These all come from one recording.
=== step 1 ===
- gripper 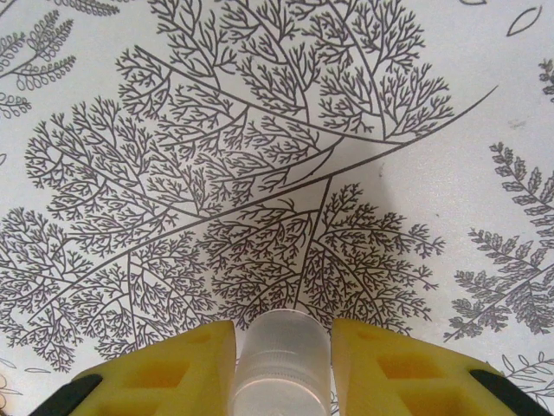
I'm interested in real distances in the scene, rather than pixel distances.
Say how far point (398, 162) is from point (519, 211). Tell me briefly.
approx 0.032 m
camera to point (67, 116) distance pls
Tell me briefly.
The camera is 0.086 m from point (67, 116).
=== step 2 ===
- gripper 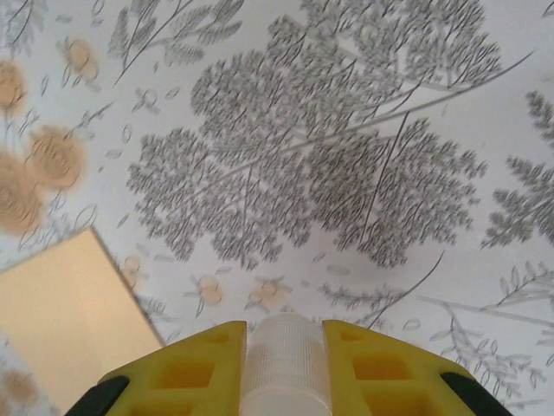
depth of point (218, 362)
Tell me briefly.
I'd say 0.068 m.
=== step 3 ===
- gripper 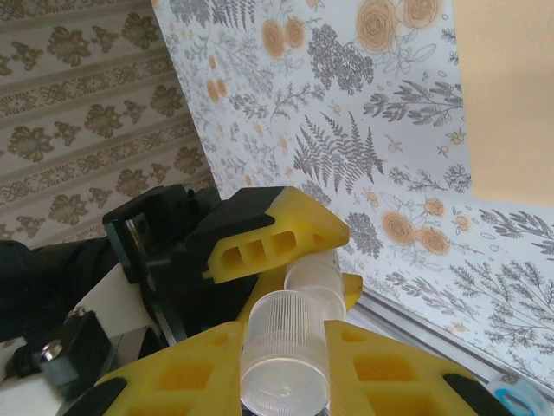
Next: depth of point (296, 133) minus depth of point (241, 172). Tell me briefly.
Depth difference is -0.195 m.
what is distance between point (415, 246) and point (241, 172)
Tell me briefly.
They're about 0.363 m apart.
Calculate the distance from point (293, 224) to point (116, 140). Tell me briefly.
Around 0.677 m.
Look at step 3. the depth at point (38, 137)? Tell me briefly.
That's 0.629 m.
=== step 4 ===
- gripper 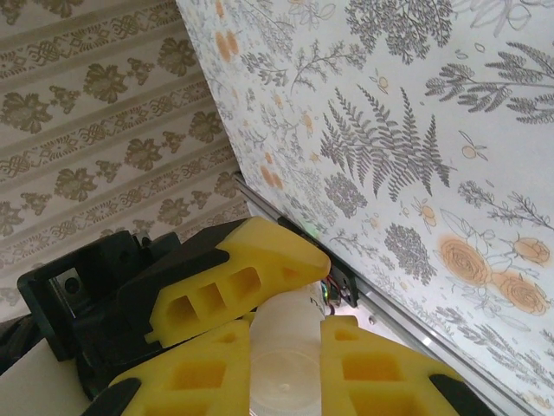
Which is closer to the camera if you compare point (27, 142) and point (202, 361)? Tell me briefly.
Point (202, 361) is closer.
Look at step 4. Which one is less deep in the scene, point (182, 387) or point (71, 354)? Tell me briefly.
Point (182, 387) sits closer.
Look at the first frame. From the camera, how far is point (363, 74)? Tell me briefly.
0.074 m from the camera.
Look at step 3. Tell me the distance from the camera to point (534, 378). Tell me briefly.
Its depth is about 0.296 m.
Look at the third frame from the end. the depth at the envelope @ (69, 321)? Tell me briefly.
Roughly 0.192 m from the viewpoint.
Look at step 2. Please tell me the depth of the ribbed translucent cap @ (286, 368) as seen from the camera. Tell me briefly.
The ribbed translucent cap @ (286, 368) sits about 0.075 m away.
